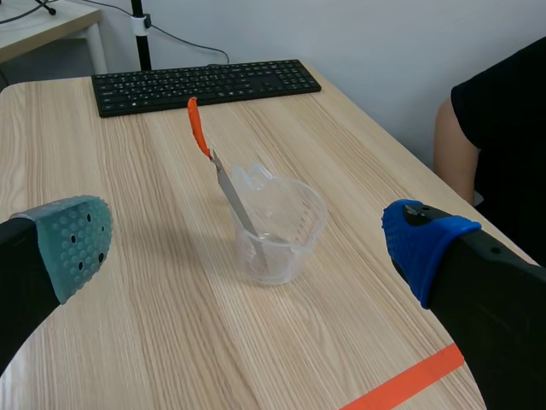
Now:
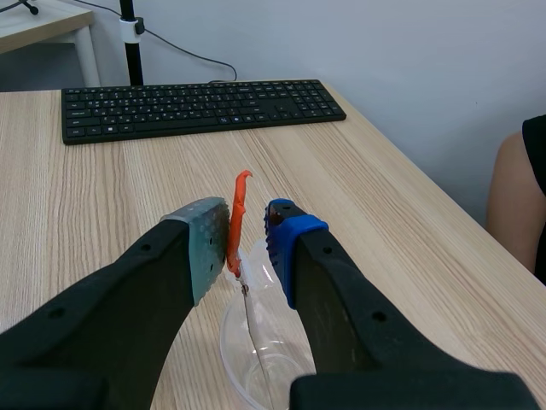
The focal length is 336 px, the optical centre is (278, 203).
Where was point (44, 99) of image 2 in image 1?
[78, 84]
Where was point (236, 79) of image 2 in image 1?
[229, 62]
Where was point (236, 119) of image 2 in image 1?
[231, 93]
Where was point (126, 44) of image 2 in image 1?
[137, 37]
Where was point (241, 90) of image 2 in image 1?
[233, 70]
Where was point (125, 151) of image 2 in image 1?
[147, 120]
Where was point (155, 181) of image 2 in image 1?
[173, 140]
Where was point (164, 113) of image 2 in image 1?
[174, 90]
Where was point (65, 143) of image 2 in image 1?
[100, 115]
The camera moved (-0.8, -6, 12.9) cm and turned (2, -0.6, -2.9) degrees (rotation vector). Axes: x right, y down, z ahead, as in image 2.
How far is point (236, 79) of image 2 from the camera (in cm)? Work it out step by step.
In image 1: (229, 62)
Lens distortion: small
Corrected for the turn = (229, 62) rotated by (-2, 0.6, 2.9) degrees = (240, 74)
Shift in y = 74 - 79 = -5 px, too small to triangulate
Depth by eye ~ 71.6 cm
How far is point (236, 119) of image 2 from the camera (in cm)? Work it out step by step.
In image 1: (231, 93)
Lens distortion: small
Corrected for the turn = (231, 93) rotated by (-2, 0.6, 2.9) degrees = (240, 104)
Shift in y = 104 - 119 = -15 px
Pixels from centre = 104 - 203 = -99 px
Depth = (focal length * move down - pixels from centre * move ahead) / shift = (336 * (-6) - (-99) * 12.9) / (-15) = (-2016 - (-1277.1)) / (-15) = -738.9 / (-15) = 49.3 cm
